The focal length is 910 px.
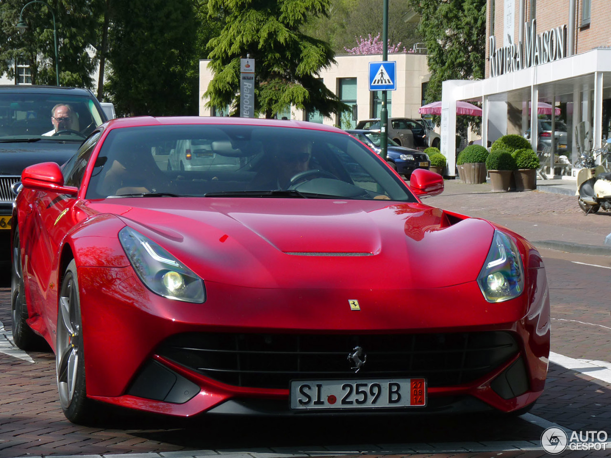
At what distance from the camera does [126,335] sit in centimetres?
336

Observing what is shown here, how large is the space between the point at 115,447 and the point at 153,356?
19.1 inches

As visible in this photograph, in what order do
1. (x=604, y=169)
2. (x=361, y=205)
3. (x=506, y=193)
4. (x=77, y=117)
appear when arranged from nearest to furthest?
(x=361, y=205) < (x=77, y=117) < (x=604, y=169) < (x=506, y=193)

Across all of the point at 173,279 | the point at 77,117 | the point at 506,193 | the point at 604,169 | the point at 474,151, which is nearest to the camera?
the point at 173,279

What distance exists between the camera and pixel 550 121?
30.1 m

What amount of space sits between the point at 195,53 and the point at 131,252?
76.0 metres

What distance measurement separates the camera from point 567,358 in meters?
5.63

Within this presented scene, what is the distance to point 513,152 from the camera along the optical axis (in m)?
23.6

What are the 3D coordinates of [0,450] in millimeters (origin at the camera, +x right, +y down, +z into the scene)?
(-1179, 858, 3529)

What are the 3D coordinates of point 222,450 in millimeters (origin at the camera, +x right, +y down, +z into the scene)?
(-319, 854, 3514)

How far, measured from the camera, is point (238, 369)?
3322 mm

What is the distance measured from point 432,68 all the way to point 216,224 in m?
48.6

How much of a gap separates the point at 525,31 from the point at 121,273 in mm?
27996

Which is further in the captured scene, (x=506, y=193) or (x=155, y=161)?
(x=506, y=193)

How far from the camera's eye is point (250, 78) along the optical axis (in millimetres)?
21609

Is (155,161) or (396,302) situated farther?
(155,161)

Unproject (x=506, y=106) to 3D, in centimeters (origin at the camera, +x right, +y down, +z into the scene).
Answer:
(719, -438, 3262)

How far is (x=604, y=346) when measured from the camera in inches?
240

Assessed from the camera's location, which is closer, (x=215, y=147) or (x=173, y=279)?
(x=173, y=279)

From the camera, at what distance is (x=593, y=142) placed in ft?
68.3

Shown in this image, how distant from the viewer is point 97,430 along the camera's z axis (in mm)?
3783

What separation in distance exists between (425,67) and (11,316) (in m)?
55.7

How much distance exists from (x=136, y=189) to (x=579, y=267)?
7.64 meters
